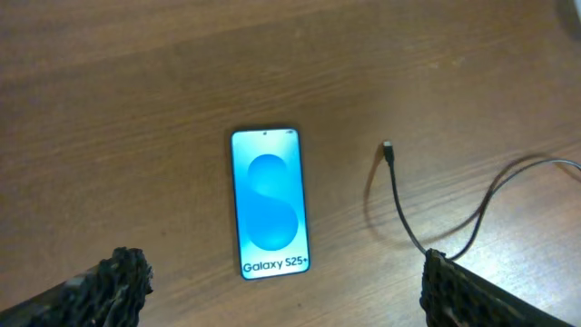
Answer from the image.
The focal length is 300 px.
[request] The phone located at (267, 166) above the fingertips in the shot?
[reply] yes
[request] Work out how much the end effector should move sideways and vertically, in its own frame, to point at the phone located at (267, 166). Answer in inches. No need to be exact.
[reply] left by 1 and down by 3
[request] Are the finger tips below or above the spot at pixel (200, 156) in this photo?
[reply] below
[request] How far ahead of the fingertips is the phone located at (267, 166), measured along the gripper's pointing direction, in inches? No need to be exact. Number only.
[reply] 8
